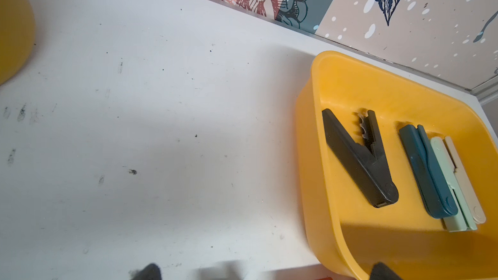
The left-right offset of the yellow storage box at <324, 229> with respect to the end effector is 5.1 centimeters to the right.
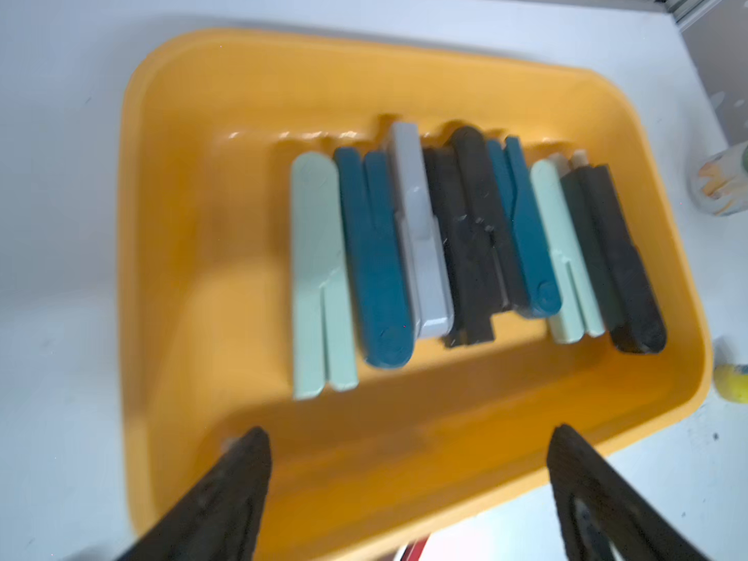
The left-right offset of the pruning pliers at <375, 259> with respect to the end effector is 2.1 centimeters to the left.
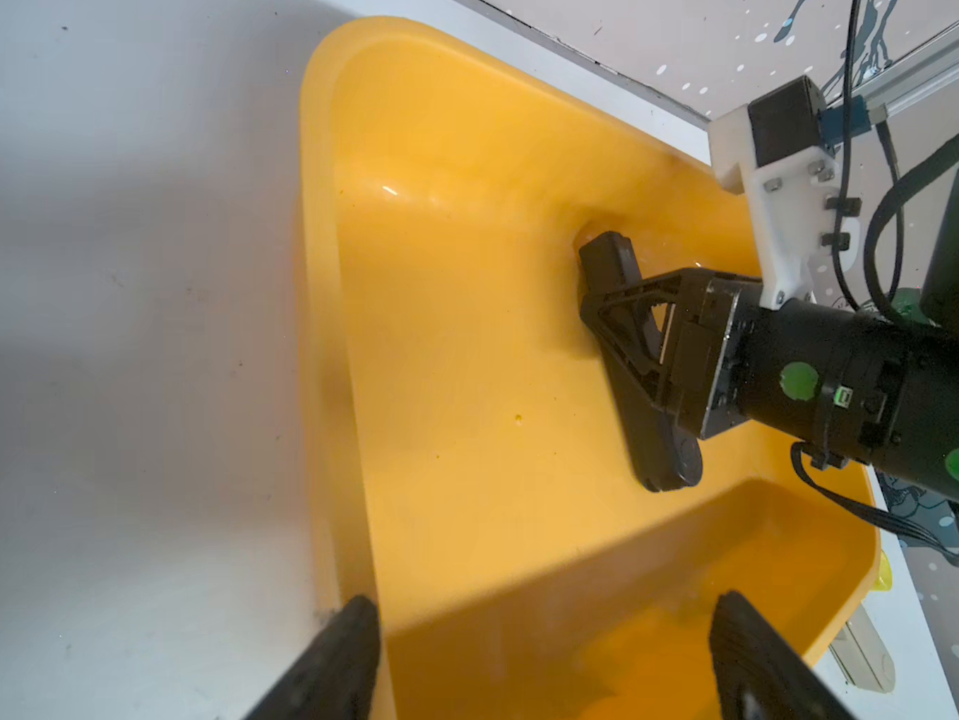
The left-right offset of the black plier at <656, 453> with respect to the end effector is 6.2 centimeters to the right.
